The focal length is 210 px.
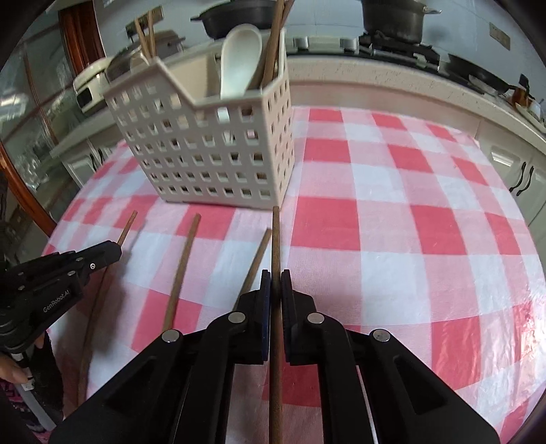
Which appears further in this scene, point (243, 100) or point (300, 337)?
point (243, 100)

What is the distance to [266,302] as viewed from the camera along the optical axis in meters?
0.086

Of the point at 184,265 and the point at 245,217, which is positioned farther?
the point at 245,217

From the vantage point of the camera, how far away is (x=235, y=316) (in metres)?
0.074

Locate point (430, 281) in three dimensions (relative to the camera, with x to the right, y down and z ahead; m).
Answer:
(0.121, 0.043, 0.127)

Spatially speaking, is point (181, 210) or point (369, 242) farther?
point (181, 210)

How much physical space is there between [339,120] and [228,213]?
23.7 centimetres

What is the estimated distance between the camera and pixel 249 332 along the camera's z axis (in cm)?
6.9

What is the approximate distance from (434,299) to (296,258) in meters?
0.116

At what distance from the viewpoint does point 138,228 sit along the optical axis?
20.2 centimetres

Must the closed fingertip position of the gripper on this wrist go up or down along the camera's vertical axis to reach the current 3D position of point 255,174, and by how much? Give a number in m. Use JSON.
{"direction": "up", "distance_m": 0.076}

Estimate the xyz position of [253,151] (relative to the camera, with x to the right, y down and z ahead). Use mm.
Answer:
(-14, -52, 139)

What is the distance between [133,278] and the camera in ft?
0.533

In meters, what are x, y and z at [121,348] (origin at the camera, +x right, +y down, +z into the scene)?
(-0.129, 0.103, 0.120)

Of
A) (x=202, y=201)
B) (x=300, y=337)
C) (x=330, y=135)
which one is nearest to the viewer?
(x=300, y=337)

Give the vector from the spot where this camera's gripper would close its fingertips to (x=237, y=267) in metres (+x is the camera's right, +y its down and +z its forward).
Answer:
(-0.029, -0.005, 0.030)

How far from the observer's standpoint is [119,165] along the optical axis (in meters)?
0.326

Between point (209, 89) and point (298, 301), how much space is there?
0.182 meters

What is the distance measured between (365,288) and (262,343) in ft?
0.325

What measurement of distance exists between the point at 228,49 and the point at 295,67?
202 mm

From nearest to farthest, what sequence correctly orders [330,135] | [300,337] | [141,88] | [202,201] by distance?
[300,337] → [141,88] → [202,201] → [330,135]

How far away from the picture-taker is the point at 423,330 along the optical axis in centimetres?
10.6

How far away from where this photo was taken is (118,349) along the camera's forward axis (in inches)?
4.69

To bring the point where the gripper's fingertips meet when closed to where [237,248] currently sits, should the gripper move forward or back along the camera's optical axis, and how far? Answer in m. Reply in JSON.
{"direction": "forward", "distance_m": 0.041}

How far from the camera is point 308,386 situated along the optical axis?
101mm

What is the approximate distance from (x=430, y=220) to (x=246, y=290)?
17.6cm

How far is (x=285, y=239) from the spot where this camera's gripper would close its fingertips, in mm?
49
